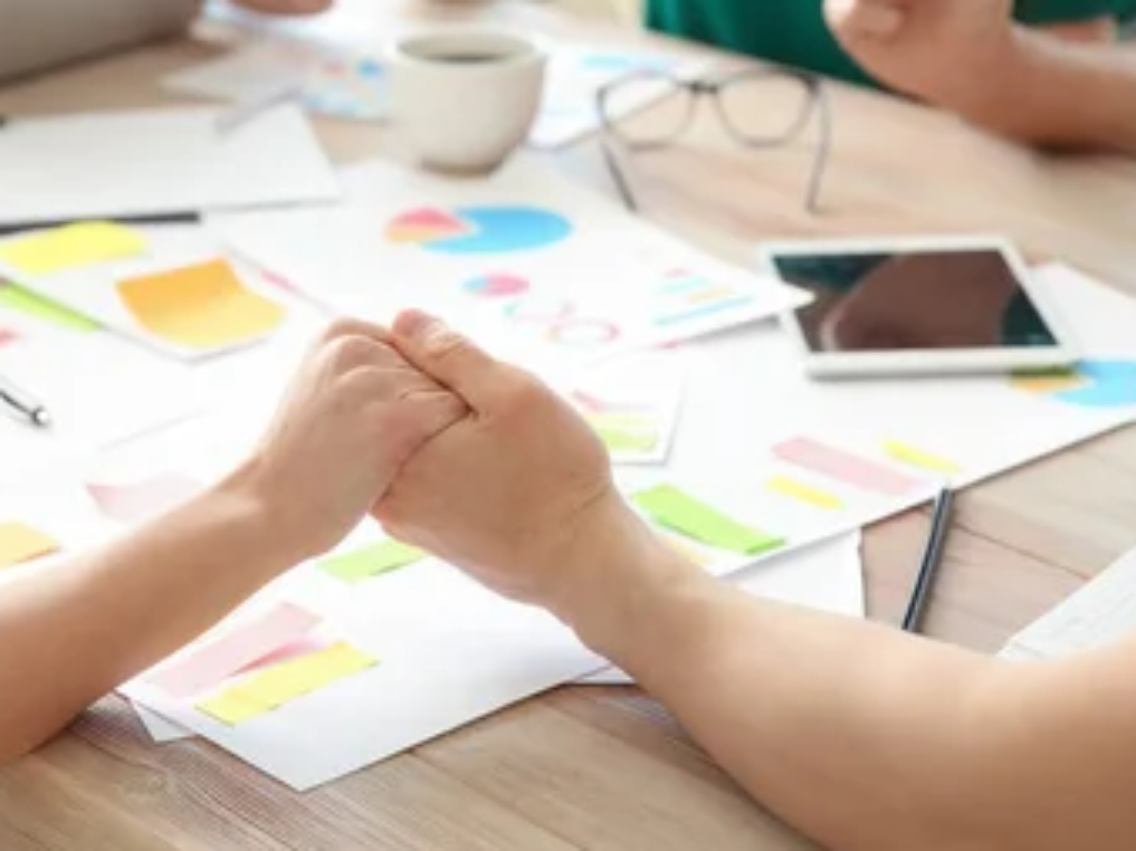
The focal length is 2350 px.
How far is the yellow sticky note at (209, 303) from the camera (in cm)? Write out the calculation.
Endpoints: (115, 285), (284, 314)
Real span ≈ 9.5 cm
Span in the image = √((284 − 115)² + (314 − 285)²) = 171 px
Distance from the camera = focal length × real span ÷ span in the image = 2350 × 9.5 ÷ 171 = 130.6 cm
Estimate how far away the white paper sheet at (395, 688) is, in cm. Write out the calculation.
Endpoints: (128, 691), (603, 661)
Real span ≈ 19.2 cm
Span in the image = √((603 − 128)² + (691 − 661)²) = 476 px
Distance from the camera = focal length × real span ÷ span in the image = 2350 × 19.2 ÷ 476 = 94.8 cm
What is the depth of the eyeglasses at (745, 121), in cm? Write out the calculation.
Endpoints: (596, 134), (831, 140)
Real span ≈ 16.3 cm
Span in the image = √((831 − 596)² + (140 − 134)²) = 235 px
Distance from the camera = focal length × real span ÷ span in the image = 2350 × 16.3 ÷ 235 = 163.0 cm
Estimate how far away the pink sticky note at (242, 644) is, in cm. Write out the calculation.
Endpoints: (152, 687), (313, 612)
Real span ≈ 7.3 cm
Span in the image = √((313 − 152)² + (687 − 612)²) = 178 px
Distance from the camera = focal length × real span ÷ span in the image = 2350 × 7.3 ÷ 178 = 96.4 cm
